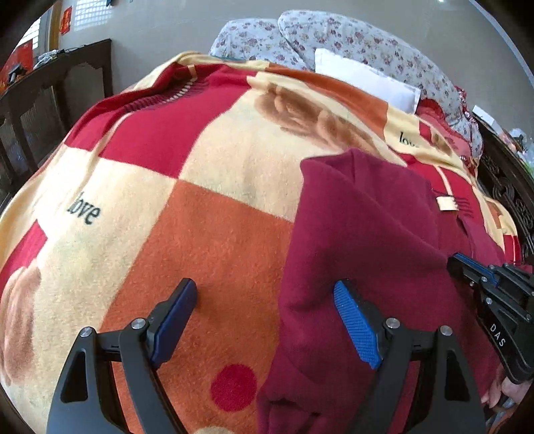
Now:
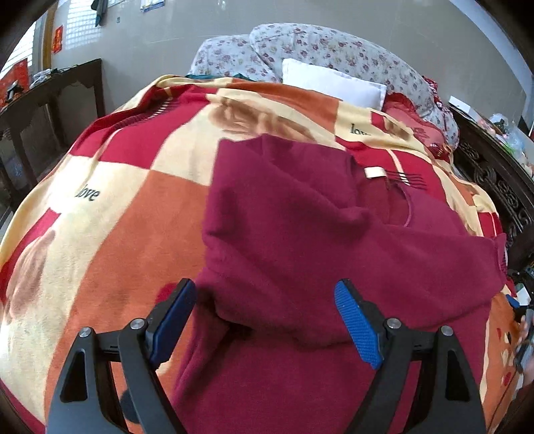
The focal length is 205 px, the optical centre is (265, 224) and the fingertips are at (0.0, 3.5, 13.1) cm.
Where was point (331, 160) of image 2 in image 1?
[418, 189]
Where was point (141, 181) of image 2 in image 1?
[164, 197]
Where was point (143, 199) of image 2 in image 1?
[171, 229]
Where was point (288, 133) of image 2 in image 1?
[356, 141]
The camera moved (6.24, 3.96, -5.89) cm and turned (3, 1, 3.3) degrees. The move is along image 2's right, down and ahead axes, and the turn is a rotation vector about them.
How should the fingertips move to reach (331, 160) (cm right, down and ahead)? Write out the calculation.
Match in image 1: (418, 189)
Lens distortion: too large to triangulate
Depth ≈ 21.2 cm
Right of the camera ≈ 7.4 cm
Down from the camera ≈ -7.2 cm
Offset = (right, down, depth) − fingertips = (7.4, -7.2, 21.2) − (0.0, 3.5, 13.1) = (7.4, -10.7, 8.1) cm
If I closed now, would that point be between the fingertips? no
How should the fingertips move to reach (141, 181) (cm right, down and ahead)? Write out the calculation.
Match in image 1: (164, 197)
Lens distortion: too large to triangulate
Depth ≈ 19.5 cm
Right of the camera ≈ -13.9 cm
Down from the camera ≈ -4.8 cm
Offset = (right, down, depth) − fingertips = (-13.9, -4.8, 19.5) − (0.0, 3.5, 13.1) = (-13.9, -8.3, 6.4) cm
If I closed now, would that point be between the fingertips? no
